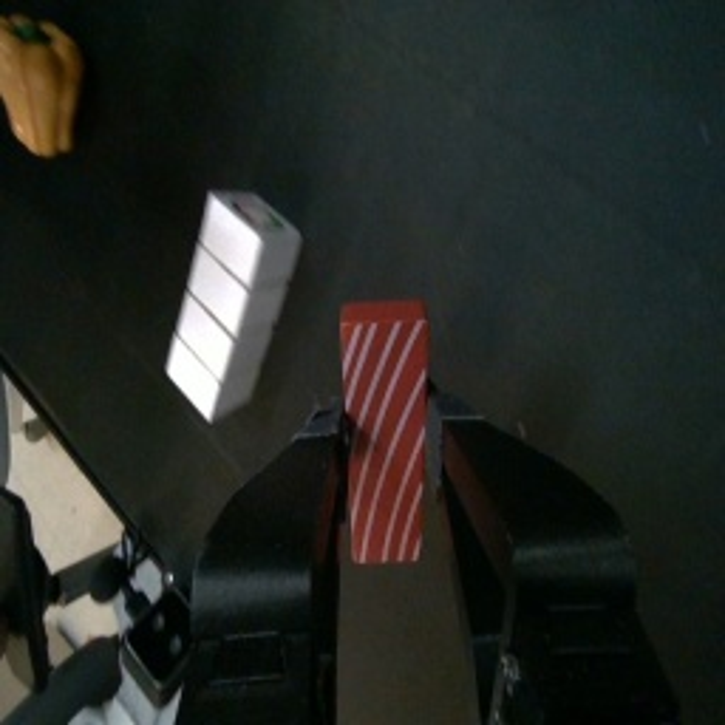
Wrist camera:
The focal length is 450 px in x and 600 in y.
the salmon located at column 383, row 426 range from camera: 13 centimetres
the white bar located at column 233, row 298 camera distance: 25 centimetres
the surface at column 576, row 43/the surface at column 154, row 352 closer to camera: the surface at column 576, row 43
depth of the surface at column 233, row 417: 31 centimetres
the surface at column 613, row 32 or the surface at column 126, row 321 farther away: the surface at column 126, row 321
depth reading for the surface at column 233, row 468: 31 centimetres
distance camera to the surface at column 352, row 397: 12 centimetres
